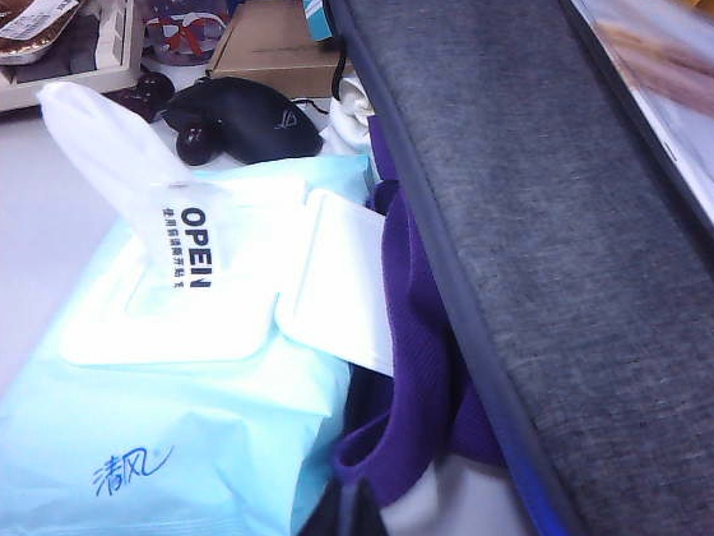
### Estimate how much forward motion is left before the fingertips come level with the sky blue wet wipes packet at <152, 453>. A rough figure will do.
6 cm

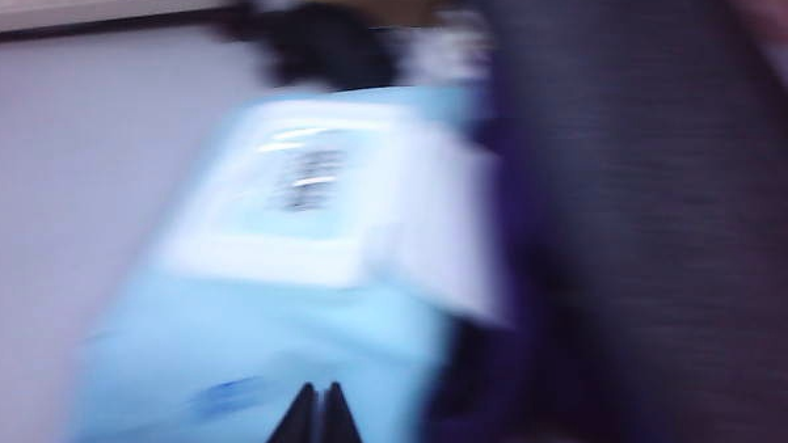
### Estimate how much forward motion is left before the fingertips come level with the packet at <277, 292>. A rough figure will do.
8 cm

